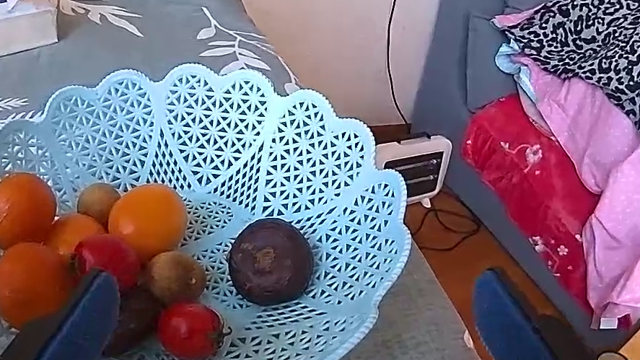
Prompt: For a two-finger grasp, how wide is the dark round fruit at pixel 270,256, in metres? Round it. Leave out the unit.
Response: 0.04

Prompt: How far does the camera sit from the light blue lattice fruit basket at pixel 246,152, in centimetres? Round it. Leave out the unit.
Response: 27

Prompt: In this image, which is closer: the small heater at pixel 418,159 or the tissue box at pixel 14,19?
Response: tissue box

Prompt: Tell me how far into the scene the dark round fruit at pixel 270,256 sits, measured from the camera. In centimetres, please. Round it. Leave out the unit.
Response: 20

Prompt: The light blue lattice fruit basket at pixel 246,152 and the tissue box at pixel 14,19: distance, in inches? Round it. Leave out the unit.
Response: 12

